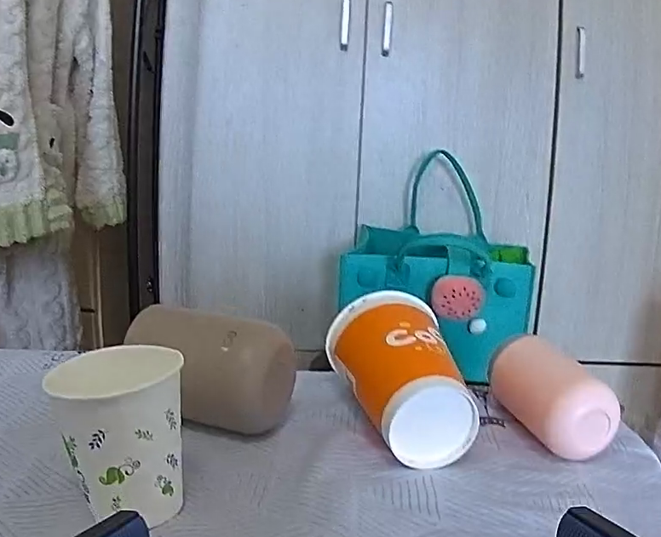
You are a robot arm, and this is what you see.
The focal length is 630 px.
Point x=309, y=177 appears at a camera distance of 110 cm.
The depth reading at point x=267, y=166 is 109 cm.
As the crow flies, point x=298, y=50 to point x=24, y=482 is 90 cm.
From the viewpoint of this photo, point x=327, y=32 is 105 cm away.
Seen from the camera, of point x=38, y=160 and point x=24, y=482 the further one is point x=38, y=160.
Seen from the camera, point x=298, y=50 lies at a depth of 106 cm.
